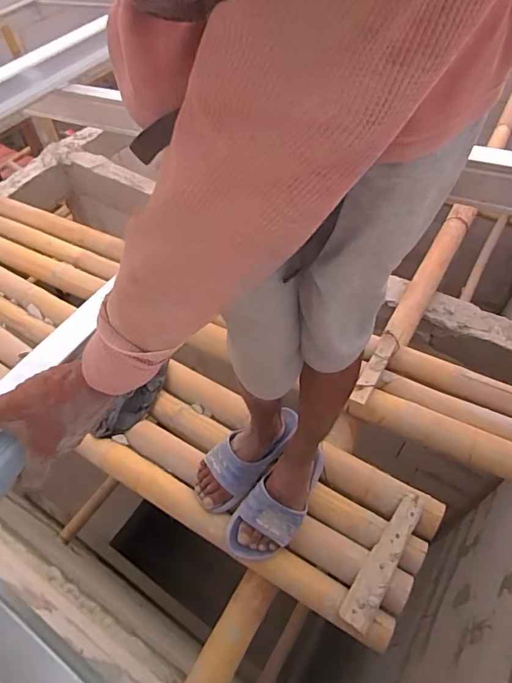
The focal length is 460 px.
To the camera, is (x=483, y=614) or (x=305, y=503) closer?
(x=305, y=503)

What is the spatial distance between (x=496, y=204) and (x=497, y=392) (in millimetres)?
530

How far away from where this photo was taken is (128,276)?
0.300 metres

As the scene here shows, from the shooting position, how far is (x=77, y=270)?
135.3 centimetres

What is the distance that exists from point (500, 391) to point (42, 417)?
3.273 feet

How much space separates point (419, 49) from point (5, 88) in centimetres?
111.5

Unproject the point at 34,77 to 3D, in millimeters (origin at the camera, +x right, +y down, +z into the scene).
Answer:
(-486, -579, 1008)

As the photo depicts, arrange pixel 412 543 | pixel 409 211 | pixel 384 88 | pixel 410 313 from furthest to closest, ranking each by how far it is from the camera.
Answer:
1. pixel 410 313
2. pixel 412 543
3. pixel 409 211
4. pixel 384 88

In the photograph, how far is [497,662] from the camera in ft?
3.438

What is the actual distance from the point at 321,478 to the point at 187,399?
0.350 meters

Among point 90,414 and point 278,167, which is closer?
point 278,167

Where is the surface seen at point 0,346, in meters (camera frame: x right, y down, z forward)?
(-0.660, 0.013, 1.187)

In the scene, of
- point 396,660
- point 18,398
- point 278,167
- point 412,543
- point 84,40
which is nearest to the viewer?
point 278,167

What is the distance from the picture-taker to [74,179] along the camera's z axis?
70.09 inches

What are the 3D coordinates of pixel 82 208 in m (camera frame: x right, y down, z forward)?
(-0.688, -0.531, 1.827)

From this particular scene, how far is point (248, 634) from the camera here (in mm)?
854

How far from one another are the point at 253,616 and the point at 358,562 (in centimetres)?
22.5

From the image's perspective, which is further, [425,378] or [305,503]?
[425,378]

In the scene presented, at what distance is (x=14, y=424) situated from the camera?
370 millimetres

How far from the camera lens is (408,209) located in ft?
1.367

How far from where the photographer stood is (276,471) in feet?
2.883

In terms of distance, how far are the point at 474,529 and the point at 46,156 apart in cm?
217.1

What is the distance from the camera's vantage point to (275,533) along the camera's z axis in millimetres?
850
